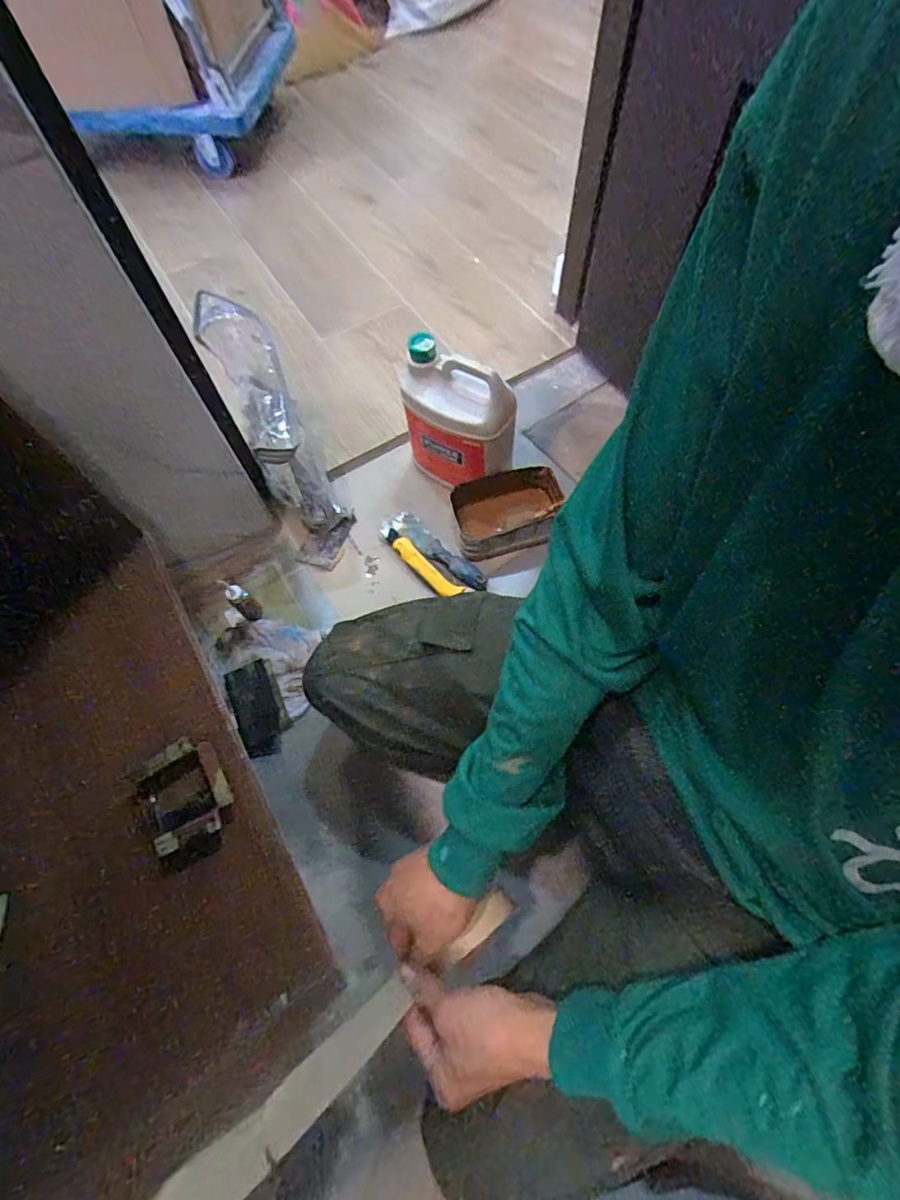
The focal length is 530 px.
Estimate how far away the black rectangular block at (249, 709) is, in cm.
78.8
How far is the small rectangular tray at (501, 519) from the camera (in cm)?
90.3
